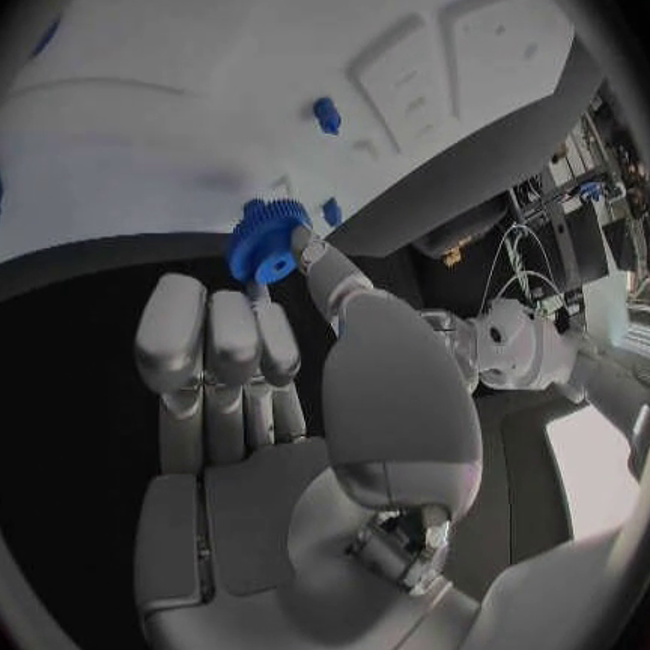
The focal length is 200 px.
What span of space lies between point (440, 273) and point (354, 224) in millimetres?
2540

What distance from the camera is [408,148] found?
16.5 cm

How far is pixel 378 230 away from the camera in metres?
0.405

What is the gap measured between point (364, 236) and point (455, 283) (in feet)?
8.054

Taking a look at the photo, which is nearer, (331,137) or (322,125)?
(322,125)

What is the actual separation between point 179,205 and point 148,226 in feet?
0.104

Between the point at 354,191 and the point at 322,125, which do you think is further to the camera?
the point at 354,191

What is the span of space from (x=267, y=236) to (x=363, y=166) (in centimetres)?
13.3

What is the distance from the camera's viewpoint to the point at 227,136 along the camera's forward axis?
94 mm

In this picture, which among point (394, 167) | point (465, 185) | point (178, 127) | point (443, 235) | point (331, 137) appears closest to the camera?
point (178, 127)

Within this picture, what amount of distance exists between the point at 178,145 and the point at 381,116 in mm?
138

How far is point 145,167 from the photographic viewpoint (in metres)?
0.077

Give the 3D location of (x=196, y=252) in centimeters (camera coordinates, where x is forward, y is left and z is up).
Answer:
(19.7, 14.6, 6.7)

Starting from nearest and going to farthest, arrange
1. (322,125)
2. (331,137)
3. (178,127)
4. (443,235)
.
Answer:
1. (178,127)
2. (322,125)
3. (331,137)
4. (443,235)

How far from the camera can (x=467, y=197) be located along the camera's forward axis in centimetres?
39.1

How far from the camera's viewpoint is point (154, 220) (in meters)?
0.116

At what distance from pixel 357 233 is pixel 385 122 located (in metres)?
0.254

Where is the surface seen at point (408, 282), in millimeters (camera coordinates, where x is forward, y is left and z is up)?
(2265, -979, 397)

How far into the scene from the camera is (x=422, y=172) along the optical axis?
0.235 meters

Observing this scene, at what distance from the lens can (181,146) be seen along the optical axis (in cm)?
8.2

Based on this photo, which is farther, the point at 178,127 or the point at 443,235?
the point at 443,235

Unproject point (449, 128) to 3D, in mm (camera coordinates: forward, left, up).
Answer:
(149, -129, 157)

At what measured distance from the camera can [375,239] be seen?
0.458 metres
